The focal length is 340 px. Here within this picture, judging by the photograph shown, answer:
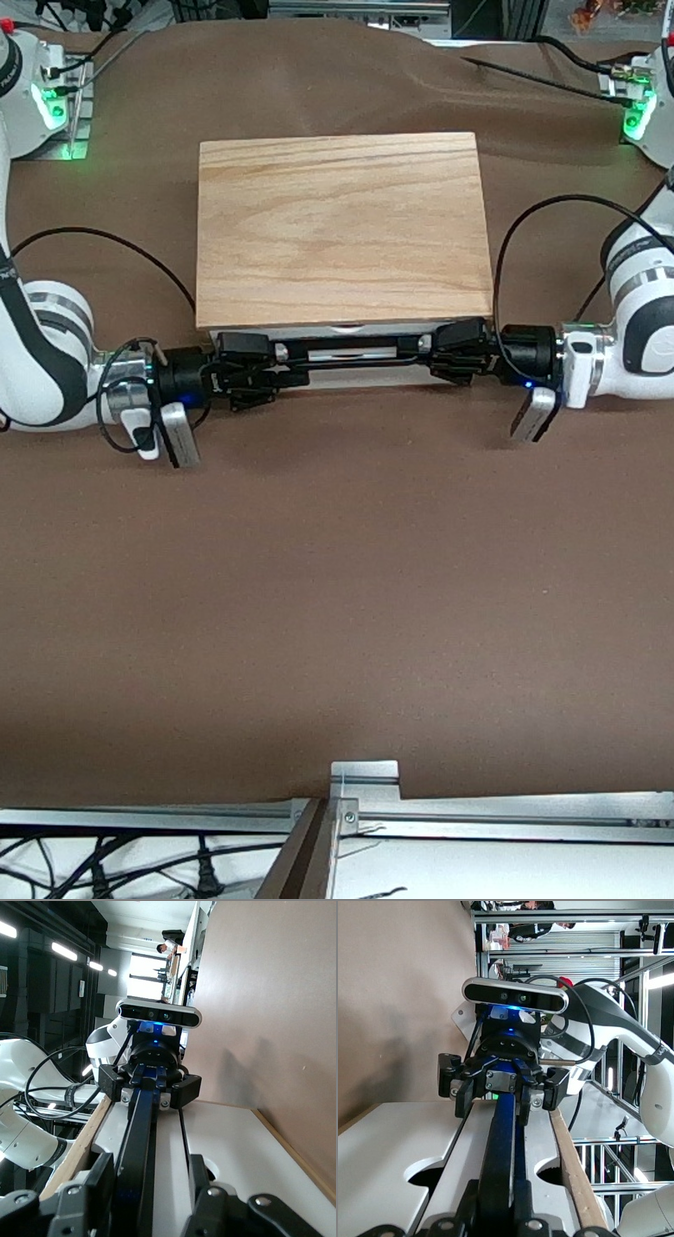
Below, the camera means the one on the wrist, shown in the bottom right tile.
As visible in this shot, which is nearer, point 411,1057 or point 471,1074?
point 471,1074

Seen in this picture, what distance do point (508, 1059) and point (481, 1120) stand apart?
0.249 feet

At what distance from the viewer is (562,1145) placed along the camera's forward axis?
0.791 ft

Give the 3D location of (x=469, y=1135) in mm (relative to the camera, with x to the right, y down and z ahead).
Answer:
(-29, 53, 270)

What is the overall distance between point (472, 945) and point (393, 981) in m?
0.990

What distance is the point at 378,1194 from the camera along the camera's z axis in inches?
7.58

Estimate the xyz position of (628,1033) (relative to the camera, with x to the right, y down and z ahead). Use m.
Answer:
(0.192, -0.056, 0.517)

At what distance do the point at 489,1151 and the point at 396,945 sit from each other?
409 mm

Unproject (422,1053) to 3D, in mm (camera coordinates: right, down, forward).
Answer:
(-148, -28, 601)

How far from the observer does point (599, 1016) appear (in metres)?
0.496

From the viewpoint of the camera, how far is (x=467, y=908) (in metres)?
1.265

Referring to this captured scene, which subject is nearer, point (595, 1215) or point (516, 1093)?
point (595, 1215)

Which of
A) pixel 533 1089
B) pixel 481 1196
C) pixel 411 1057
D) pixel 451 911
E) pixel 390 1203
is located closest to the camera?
pixel 481 1196

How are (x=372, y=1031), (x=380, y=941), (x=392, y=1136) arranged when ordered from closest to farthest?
1. (x=392, y=1136)
2. (x=372, y=1031)
3. (x=380, y=941)

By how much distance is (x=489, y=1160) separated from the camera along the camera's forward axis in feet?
0.527

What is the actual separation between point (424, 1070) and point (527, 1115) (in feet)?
1.192

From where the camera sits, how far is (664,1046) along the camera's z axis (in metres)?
0.528

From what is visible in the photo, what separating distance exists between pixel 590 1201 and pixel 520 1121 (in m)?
0.109

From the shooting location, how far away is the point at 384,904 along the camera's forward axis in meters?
0.442

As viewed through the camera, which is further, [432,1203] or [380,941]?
[380,941]

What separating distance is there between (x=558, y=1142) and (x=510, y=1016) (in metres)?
0.168

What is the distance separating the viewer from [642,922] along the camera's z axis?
4.303ft

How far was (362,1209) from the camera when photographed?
17.8cm
